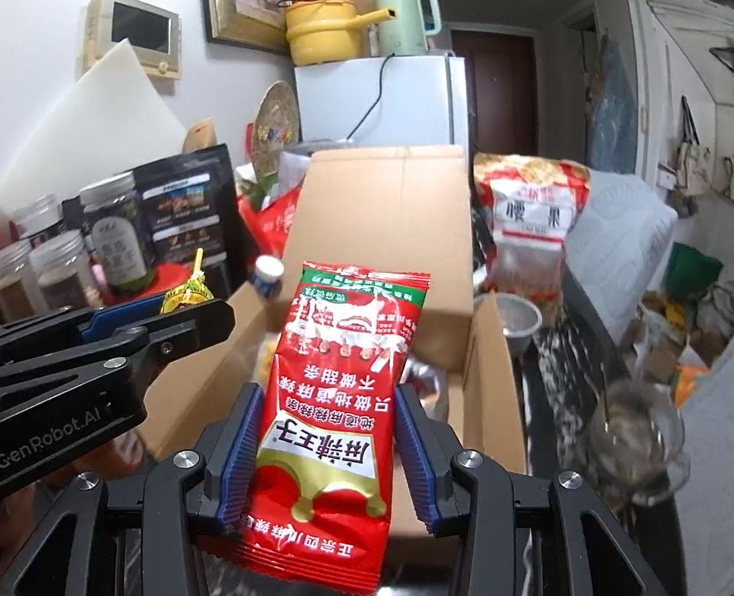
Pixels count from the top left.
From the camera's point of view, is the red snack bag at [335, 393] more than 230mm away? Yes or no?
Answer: no
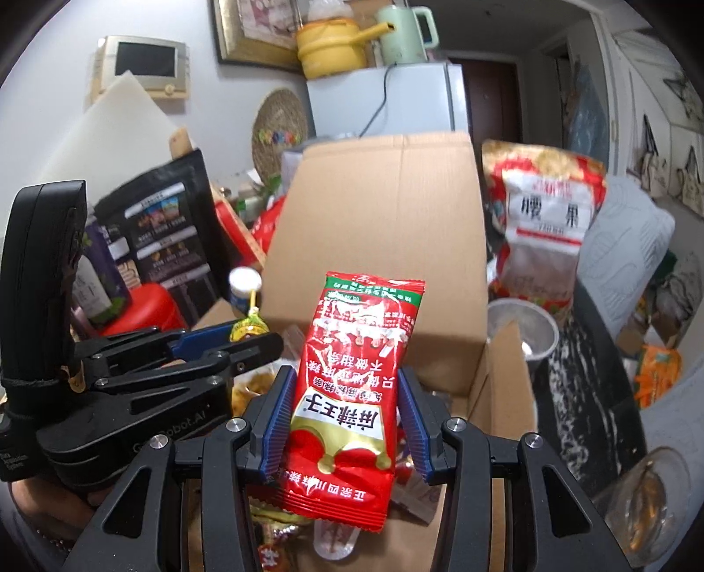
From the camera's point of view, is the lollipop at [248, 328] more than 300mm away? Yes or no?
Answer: no
